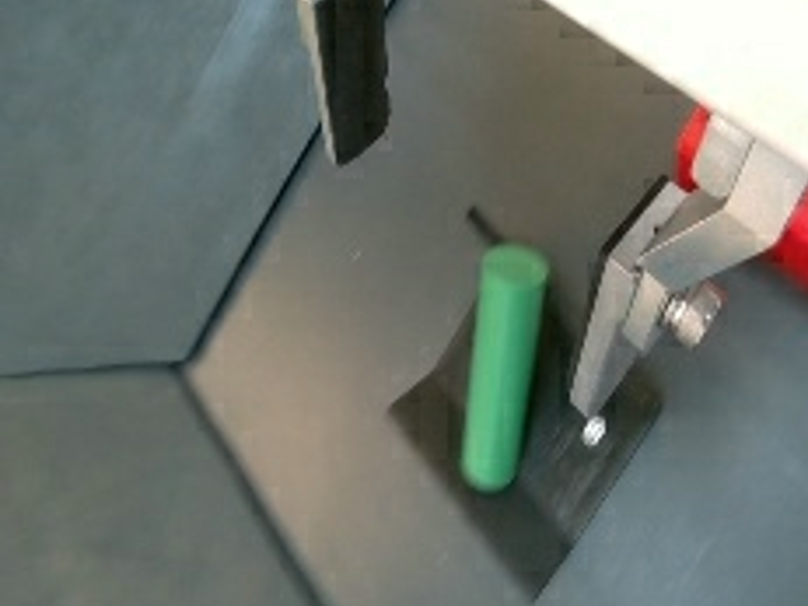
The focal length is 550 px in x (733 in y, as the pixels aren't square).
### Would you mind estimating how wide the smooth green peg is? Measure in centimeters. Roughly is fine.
My estimate is 3 centimetres.

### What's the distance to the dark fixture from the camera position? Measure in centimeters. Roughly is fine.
Depth: 32 centimetres.

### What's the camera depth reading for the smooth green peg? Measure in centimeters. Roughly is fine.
I'd say 28 centimetres.

